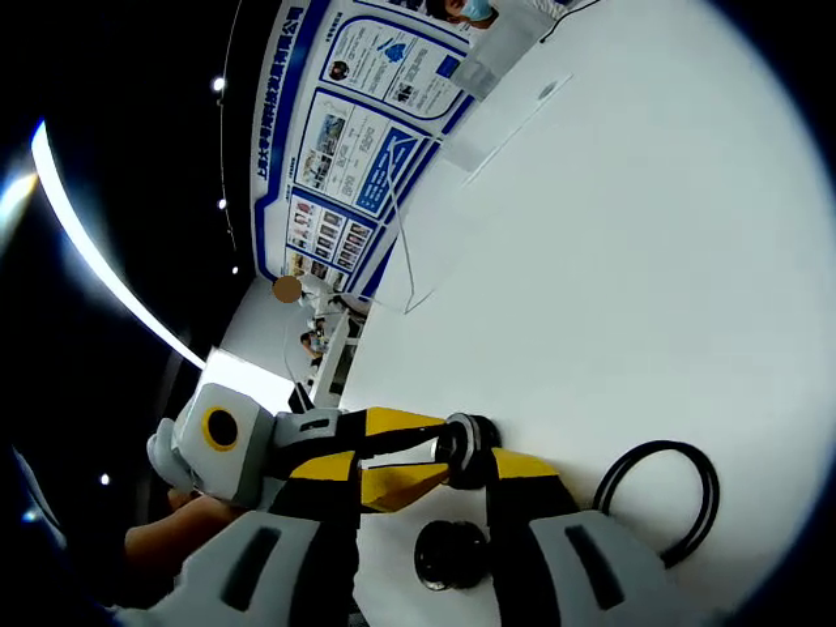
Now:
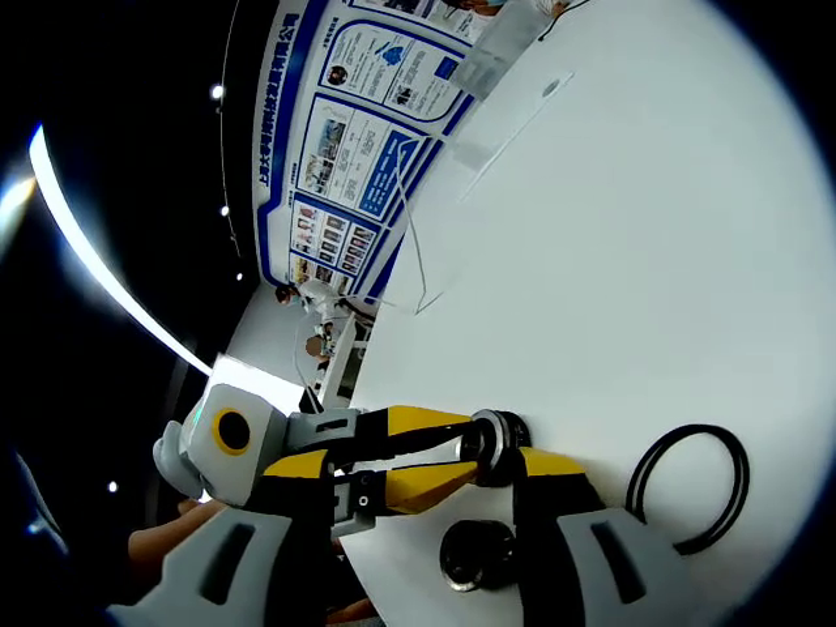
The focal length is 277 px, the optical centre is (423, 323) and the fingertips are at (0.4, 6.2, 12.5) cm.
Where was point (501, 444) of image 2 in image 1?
[472, 447]
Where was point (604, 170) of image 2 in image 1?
[592, 175]
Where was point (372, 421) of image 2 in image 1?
[352, 421]
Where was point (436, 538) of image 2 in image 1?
[412, 537]
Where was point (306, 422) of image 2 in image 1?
[291, 421]
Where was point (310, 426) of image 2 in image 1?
[294, 425]
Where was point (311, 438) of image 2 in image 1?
[295, 436]
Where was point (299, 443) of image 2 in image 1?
[284, 441]
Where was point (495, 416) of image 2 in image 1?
[468, 419]
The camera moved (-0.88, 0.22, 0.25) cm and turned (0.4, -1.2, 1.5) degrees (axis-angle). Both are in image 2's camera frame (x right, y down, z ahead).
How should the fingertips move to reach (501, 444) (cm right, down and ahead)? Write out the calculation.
In image 1: (472, 447)
Lens distortion: too large to triangulate
Depth: about 12.0 cm
Right of the camera: about 3.8 cm
Down from the camera: about 5.9 cm
From the fingertips = (right, down, depth) - fingertips = (3.8, 5.9, 12.0) - (0.4, 6.2, 12.5) = (3.4, -0.3, -0.5) cm
If I closed now, would that point be between the fingertips? maybe
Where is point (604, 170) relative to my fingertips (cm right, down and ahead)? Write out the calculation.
In image 1: (592, 175)
Lens distortion: too large to triangulate
Depth: about 13.4 cm
Right of the camera: about 12.1 cm
Down from the camera: about -10.2 cm
From the fingertips = (right, down, depth) - fingertips = (12.1, -10.2, 13.4) - (0.4, 6.2, 12.5) = (11.7, -16.4, 0.9) cm
If I closed now, would that point be between the fingertips? no
